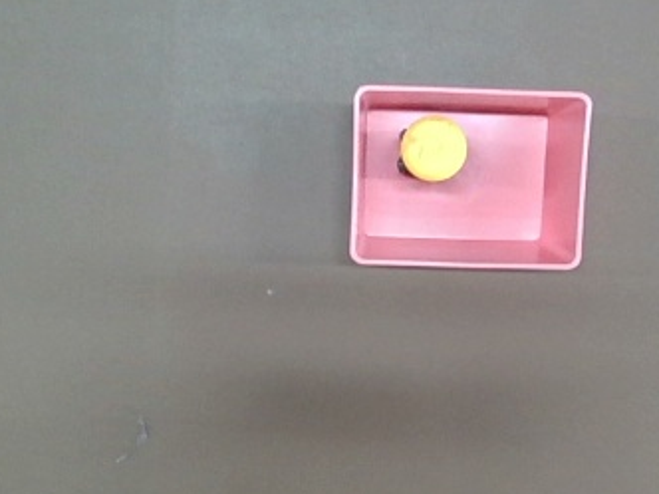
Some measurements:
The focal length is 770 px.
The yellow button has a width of 4.0 cm.
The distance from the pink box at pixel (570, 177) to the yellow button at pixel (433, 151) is 9.8 cm.
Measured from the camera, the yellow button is 45.3 cm away.
